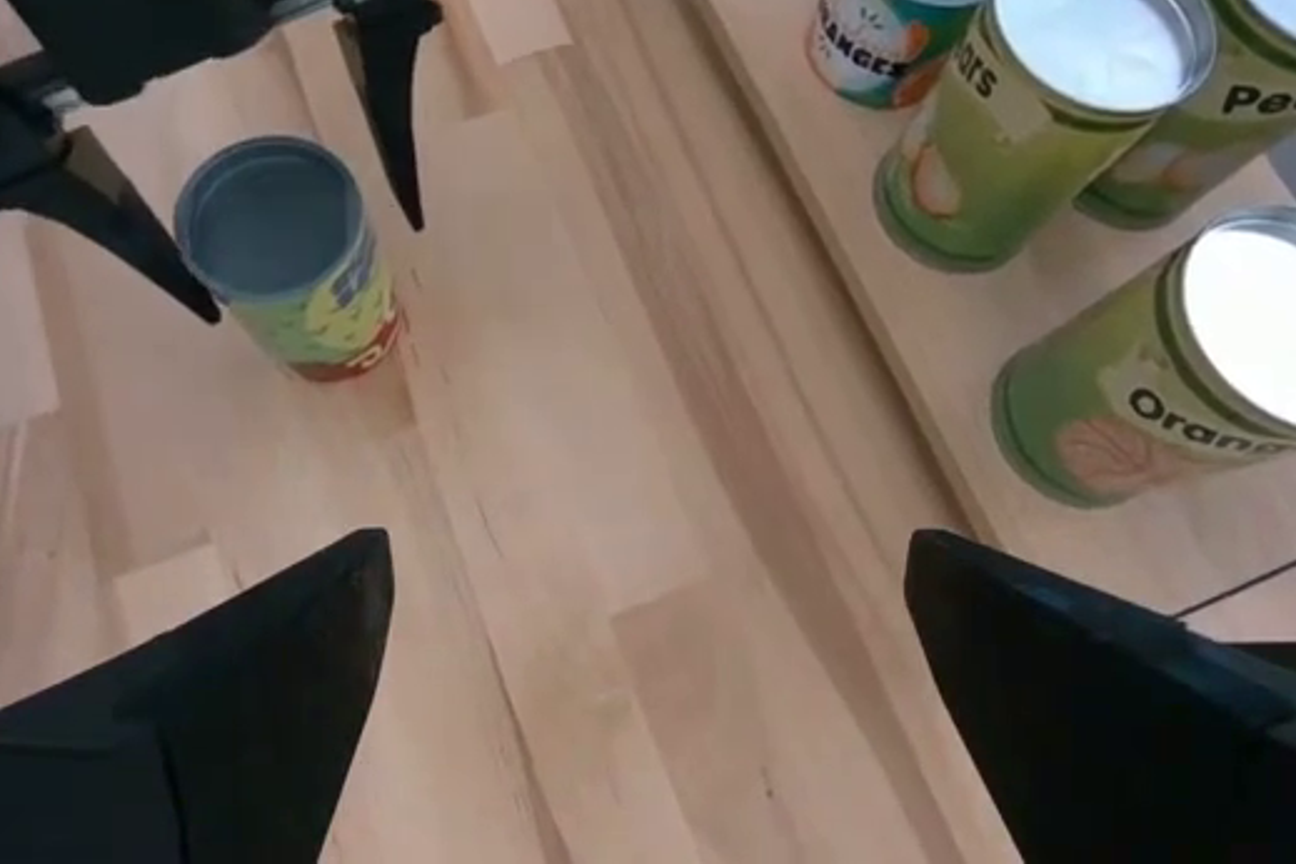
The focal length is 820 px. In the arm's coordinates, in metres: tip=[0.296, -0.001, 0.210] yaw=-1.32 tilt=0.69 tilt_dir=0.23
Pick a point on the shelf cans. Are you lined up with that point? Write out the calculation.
Shelf cans: at (1092, 68)
Going straight down, the gripper lands at: (604, 655)
Offset right in the picture ~ 0.140 m
Offset up in the picture ~ 0.160 m
Picture right, in the arm's axes = (cos(yaw), sin(yaw)) = (cos(-1.32), sin(-1.32)) = (0.248, -0.969)
Picture up, in the arm's axes = (-sin(yaw), cos(yaw)) = (0.969, 0.248)
Move = offset right * picture right + offset up * picture up = 0.140 * (0.248, -0.969) + 0.160 * (0.969, 0.248) = (0.190, -0.096) m
Target = tip + move = (0.296, -0.001) + (0.190, -0.096) = (0.486, -0.097) m
Distance to move = sqrt(0.190**2 + (-0.096)**2) = 0.213 m
Lined up (within 0.02 m)? 0.213 >= 0.02, so no
